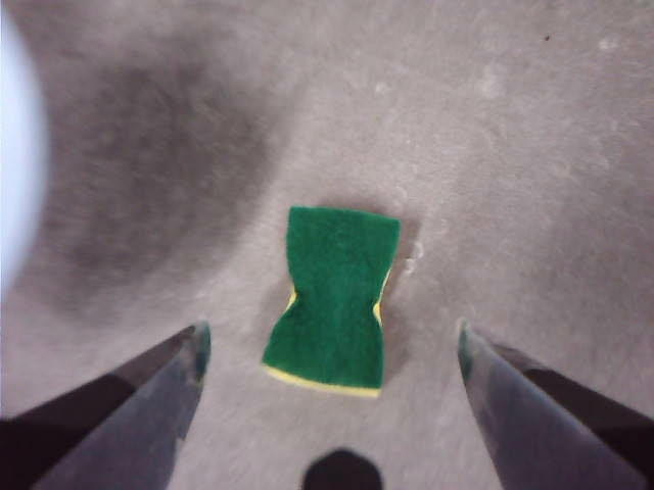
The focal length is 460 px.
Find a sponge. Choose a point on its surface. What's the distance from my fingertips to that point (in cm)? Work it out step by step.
Where the fingertips would meet: pixel (334, 332), depth ≈ 13.4 cm
Sponge: pixel (325, 344), depth ≈ 25.1 cm
Forward = object depth - fingertip depth = 25.1 - 13.4 = 11.7 cm
Right of the fingertips ≈ -0.5 cm
Down from the fingertips ≈ 2.9 cm
Total distance = √(forward² + right² + down²) = √(11.7² + (-0.5)² + 2.9²) = 12.1 cm
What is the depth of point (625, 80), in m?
0.31
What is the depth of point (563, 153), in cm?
30.4
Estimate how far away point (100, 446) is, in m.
0.08
